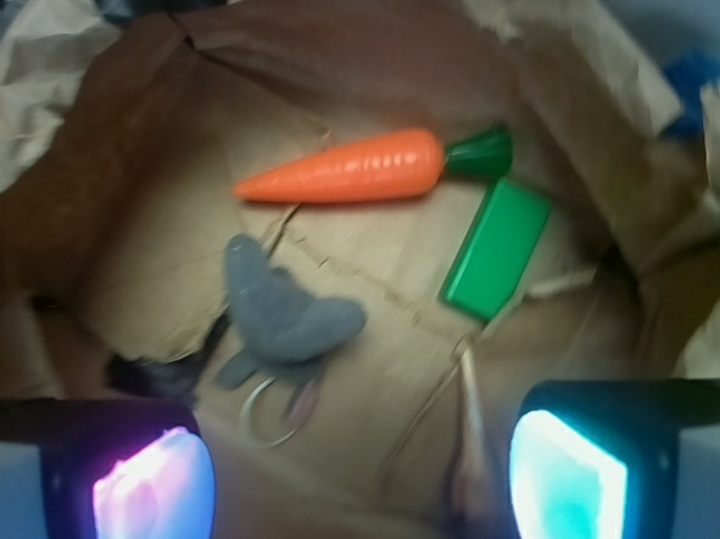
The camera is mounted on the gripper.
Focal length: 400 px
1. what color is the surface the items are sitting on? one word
Brown
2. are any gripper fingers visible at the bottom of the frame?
Yes, two of them
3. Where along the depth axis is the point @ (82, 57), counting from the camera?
The distance between the lens and the point @ (82, 57) is 11.2cm.
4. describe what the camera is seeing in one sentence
A toy carrot, a green block and a gray plush-looking item with a ring lie on a creased brown surface, with two glowing gripper fingers at the bottom corners.
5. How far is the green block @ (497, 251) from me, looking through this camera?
From the viewpoint of this photo, the green block @ (497, 251) is 18.9cm away.
